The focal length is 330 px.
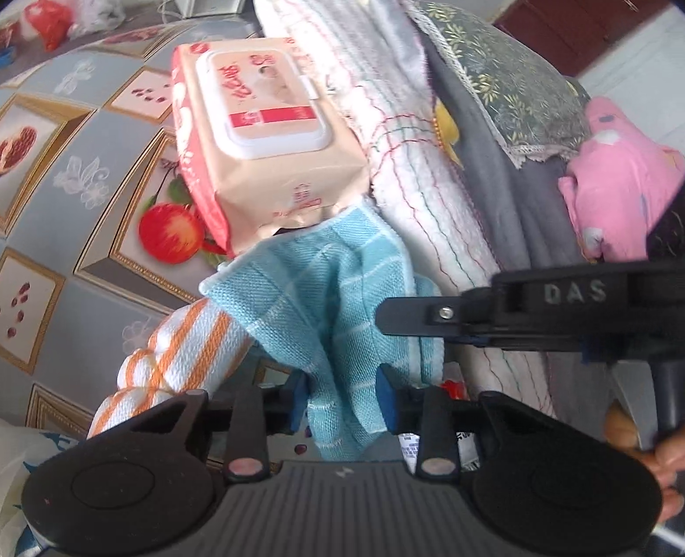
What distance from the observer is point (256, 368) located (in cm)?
18.7

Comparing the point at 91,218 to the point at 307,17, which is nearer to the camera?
the point at 91,218

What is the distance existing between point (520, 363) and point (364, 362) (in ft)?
0.408

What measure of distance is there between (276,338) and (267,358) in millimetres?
64

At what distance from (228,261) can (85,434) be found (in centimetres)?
14.5

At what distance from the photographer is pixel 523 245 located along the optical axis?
0.241m

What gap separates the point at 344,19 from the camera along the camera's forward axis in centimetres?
22.8

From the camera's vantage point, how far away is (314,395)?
0.141 meters

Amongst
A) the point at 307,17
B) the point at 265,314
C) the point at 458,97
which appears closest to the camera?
the point at 265,314

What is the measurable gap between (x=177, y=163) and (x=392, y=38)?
0.238 meters

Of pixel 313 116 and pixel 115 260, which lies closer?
pixel 115 260

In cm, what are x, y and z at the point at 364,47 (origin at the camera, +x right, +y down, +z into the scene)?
(1.8, -19.4, 22.6)

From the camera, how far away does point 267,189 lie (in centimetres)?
18.3

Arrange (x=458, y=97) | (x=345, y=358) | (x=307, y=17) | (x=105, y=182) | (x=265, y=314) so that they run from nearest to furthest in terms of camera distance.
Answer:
1. (x=265, y=314)
2. (x=345, y=358)
3. (x=105, y=182)
4. (x=307, y=17)
5. (x=458, y=97)

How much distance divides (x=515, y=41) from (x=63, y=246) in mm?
706

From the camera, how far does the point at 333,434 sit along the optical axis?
0.144 metres

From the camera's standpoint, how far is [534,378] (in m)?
0.201

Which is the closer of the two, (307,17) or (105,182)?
(105,182)

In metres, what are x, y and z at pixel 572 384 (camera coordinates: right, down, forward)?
(0.223, 0.098, 0.248)

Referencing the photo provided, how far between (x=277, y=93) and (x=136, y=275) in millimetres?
152

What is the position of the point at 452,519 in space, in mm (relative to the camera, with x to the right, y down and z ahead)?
(20, 42, 44)

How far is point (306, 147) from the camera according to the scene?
19.6 centimetres

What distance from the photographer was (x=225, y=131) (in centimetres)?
17.5
